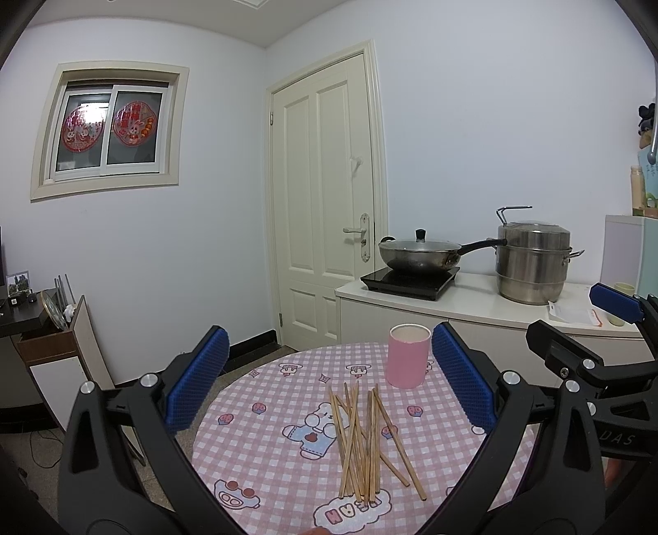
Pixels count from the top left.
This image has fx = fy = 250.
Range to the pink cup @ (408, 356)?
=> 41.6 centimetres.
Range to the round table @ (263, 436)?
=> 31.3 centimetres.
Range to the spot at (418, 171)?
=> 109.7 centimetres.
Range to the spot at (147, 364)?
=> 119.4 centimetres.
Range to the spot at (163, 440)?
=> 4.3 centimetres.
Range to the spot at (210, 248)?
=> 155.0 centimetres.
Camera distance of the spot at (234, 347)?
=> 170.3 centimetres.
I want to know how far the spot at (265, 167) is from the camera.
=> 178.0 centimetres.
